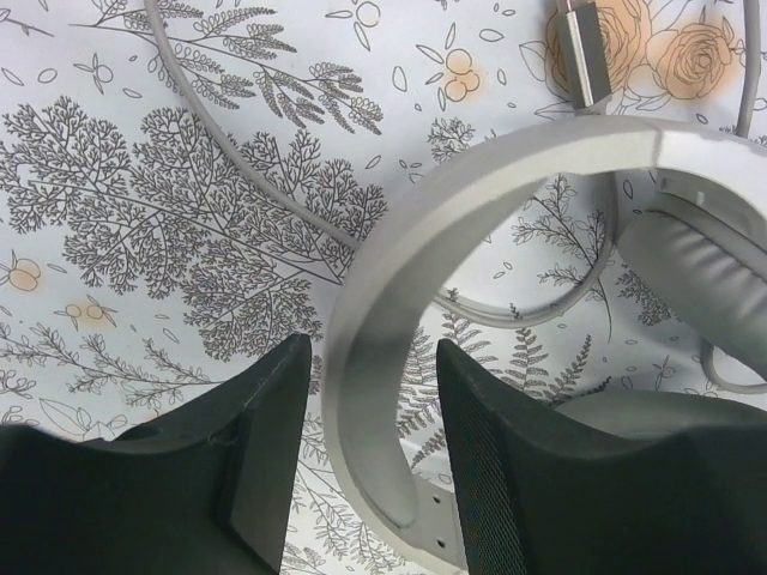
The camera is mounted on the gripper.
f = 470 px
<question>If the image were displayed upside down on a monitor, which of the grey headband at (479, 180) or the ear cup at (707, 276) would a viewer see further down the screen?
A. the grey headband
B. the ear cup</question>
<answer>A.</answer>
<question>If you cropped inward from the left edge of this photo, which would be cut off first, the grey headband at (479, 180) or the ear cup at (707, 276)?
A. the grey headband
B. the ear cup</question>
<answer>A.</answer>
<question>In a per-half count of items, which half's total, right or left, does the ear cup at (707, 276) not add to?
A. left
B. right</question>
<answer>A.</answer>
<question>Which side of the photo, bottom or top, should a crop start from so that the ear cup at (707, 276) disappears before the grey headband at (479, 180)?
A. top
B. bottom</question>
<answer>B.</answer>
